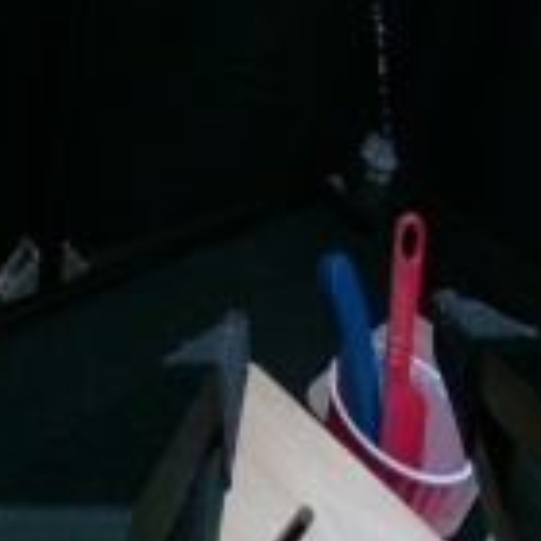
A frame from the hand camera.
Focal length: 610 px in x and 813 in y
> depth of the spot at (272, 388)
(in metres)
approx. 0.344 metres
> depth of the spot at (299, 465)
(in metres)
approx. 0.311 metres
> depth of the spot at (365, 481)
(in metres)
approx. 0.315 metres
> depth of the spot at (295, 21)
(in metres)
approx. 0.617 metres
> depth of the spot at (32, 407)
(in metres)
approx. 0.449 metres
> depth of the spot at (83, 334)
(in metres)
approx. 0.509 metres
